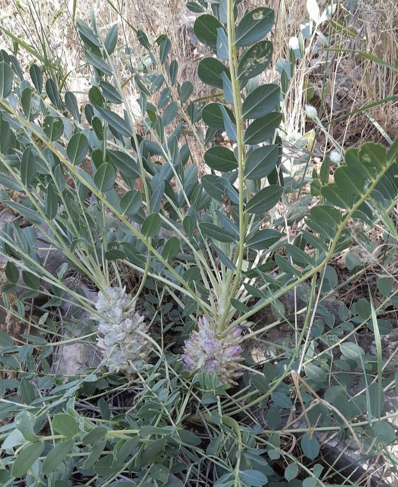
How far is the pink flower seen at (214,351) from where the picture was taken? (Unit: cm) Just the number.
55.4
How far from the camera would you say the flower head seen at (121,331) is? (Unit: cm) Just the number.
56.9
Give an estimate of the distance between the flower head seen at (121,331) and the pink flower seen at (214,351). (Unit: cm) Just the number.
8.4
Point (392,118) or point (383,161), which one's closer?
point (383,161)
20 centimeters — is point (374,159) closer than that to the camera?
Nope
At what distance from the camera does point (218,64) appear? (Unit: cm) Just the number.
42.7
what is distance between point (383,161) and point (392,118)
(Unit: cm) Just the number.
47.9
